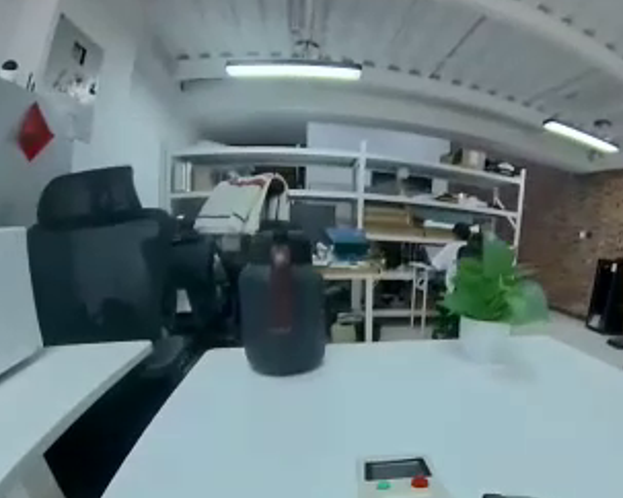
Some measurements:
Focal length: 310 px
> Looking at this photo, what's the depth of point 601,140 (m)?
Close to 2.782 metres.
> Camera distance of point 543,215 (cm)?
Around 480.3 centimetres.
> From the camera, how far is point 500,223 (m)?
It's 3.997 metres away.
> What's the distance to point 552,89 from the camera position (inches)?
I'd estimate 111.3 inches.
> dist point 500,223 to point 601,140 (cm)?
Straight line: 174.7 centimetres.
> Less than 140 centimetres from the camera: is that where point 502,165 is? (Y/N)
N.
